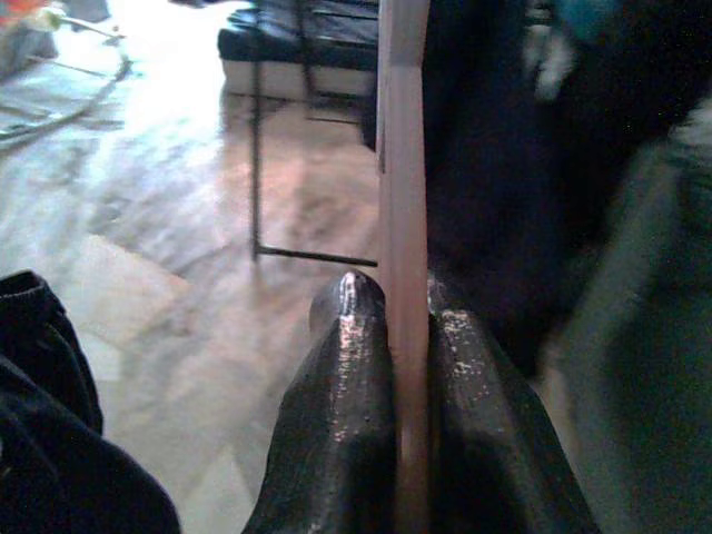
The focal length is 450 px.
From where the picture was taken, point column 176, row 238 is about 1034 mm away.
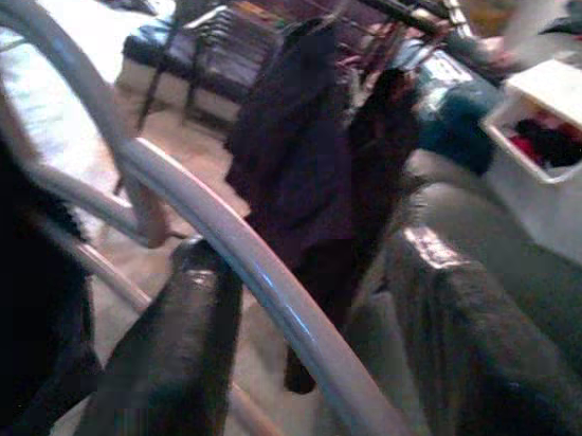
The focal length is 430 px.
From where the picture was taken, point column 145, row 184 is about 94 mm away.
